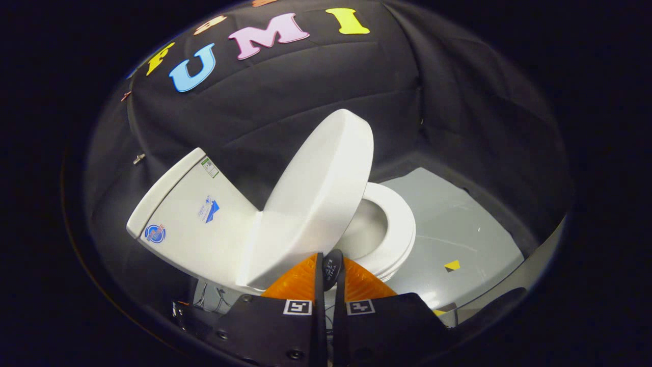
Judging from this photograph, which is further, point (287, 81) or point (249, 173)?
point (249, 173)

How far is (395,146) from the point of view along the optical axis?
94.0 cm

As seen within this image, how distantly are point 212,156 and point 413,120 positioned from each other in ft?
3.942

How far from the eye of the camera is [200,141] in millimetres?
690

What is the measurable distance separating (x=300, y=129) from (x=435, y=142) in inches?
31.81

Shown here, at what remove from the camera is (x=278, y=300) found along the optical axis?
0.067m

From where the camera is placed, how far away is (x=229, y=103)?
1.958 feet

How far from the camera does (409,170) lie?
100.1cm

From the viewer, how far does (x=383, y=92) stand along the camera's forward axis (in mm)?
687

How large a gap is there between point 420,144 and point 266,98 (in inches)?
38.41

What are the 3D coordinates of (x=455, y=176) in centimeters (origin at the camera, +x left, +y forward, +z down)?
(-75.9, 81.7, -9.6)

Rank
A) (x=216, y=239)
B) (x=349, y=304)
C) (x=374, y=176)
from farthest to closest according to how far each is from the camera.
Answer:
(x=374, y=176)
(x=216, y=239)
(x=349, y=304)

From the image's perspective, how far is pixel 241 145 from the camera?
77.2 centimetres

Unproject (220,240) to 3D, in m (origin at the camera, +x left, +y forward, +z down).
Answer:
(0.290, 0.349, 0.152)

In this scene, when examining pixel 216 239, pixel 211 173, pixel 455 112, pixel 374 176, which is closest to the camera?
pixel 216 239

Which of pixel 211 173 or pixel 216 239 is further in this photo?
pixel 211 173

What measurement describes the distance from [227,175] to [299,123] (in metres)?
0.565

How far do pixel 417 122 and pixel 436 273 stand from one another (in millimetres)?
937

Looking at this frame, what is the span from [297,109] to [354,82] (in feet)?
1.037

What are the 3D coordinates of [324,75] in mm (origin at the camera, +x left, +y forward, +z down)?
(30, 594, -608)

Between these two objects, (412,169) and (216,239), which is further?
(412,169)

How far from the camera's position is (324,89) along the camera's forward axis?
0.650 m

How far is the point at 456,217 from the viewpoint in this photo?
66.3 cm
